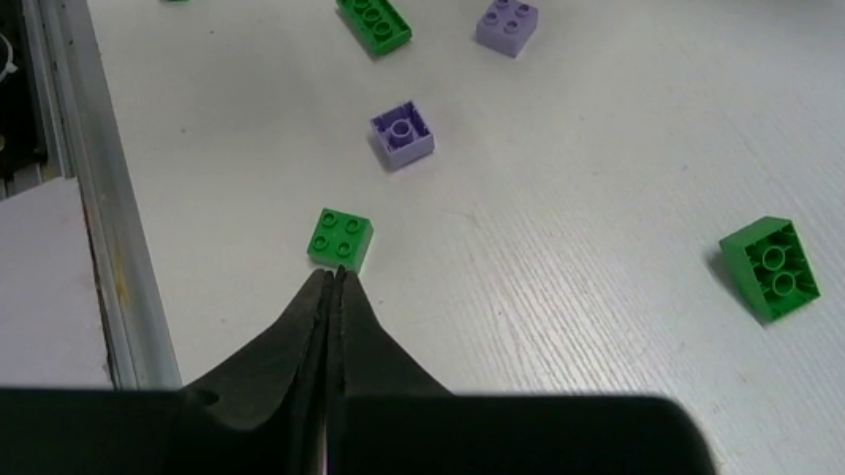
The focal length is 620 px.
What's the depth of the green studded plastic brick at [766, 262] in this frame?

0.335 m.

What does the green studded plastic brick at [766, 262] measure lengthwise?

0.051 m.

